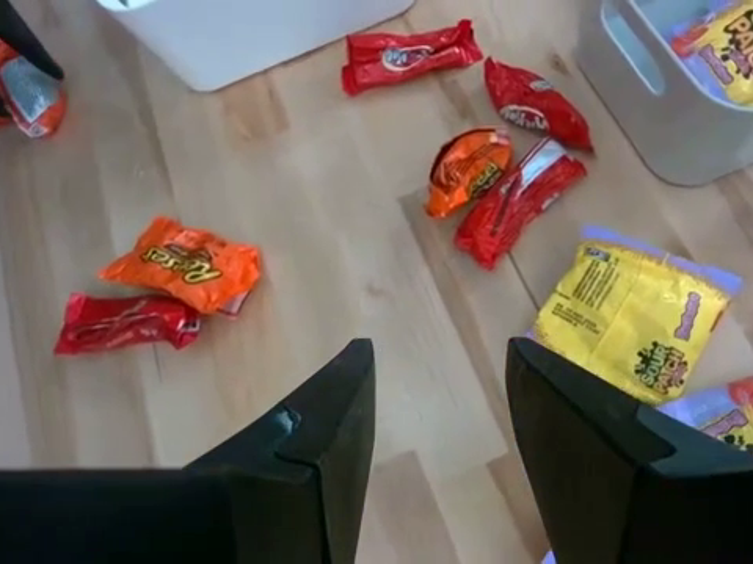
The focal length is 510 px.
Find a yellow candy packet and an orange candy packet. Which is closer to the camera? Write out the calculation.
Yellow candy packet: pixel (636, 304), depth ≈ 25.0 cm
Orange candy packet: pixel (182, 260), depth ≈ 28.9 cm
Compare the depths: 25.0 < 28.9
Answer: yellow candy packet
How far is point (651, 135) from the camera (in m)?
0.268
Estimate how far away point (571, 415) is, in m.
0.077
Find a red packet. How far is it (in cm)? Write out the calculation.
Location: (549, 171)
Endpoints: (468, 251), (566, 154)
Size in the image = sqrt((566 - 468)^2 + (251 - 154)^2) = 138 px
True size ≈ 7.7 cm
Depth = focal length * true size / size in the image = 510 * 7.7 / 138 = 28.5 cm
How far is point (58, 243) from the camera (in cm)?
33.1
